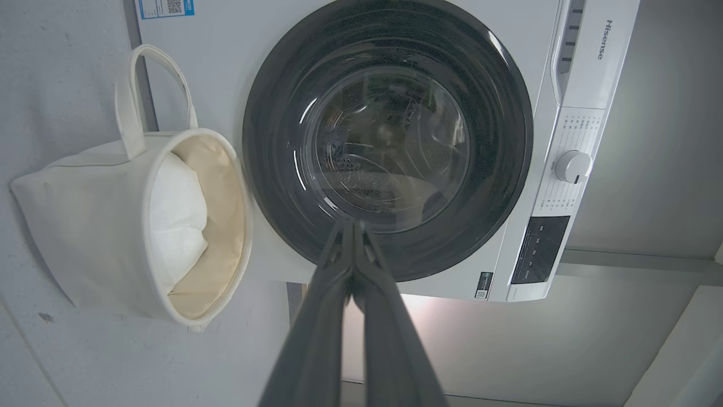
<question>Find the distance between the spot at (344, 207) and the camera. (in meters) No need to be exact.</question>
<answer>0.51 meters</answer>
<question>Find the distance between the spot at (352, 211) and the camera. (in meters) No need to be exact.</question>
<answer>0.52 meters</answer>
